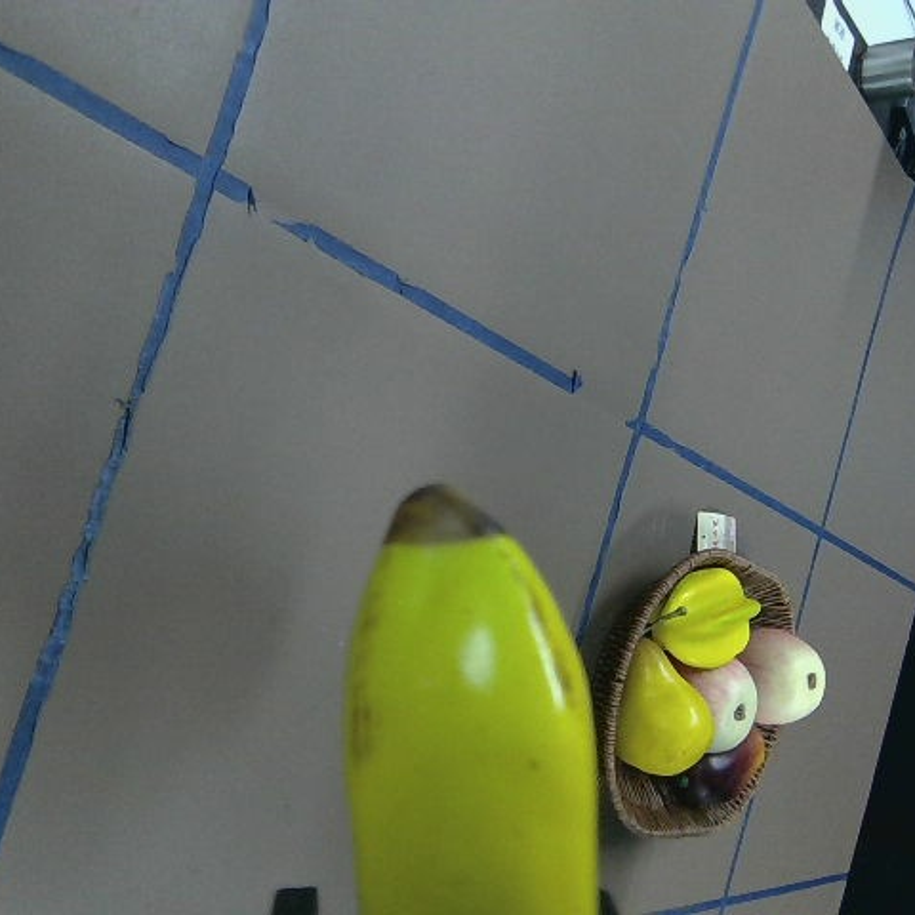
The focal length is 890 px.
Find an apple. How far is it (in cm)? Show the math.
Position in the image: (784, 666)
Endpoints: (772, 630), (797, 718)
Span in the image = sqrt((797 - 772)**2 + (718 - 630)**2) = 91 px
Physical span ~ 7.6 cm
Depth = focal length * physical span / span in the image = 890 * 7.6 / 91 = 74.3 cm
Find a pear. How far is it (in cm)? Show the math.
Position in the image: (664, 725)
Endpoints: (656, 772), (676, 669)
Span in the image = sqrt((676 - 656)**2 + (772 - 669)**2) = 105 px
Physical span ~ 7.3 cm
Depth = focal length * physical span / span in the image = 890 * 7.3 / 105 = 61.9 cm
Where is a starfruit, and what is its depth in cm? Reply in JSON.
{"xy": [702, 628], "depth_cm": 65.5}
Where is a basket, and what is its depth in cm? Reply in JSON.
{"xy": [643, 801], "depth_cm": 69.5}
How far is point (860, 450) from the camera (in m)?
0.985
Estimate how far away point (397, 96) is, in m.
0.460
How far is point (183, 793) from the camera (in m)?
0.434
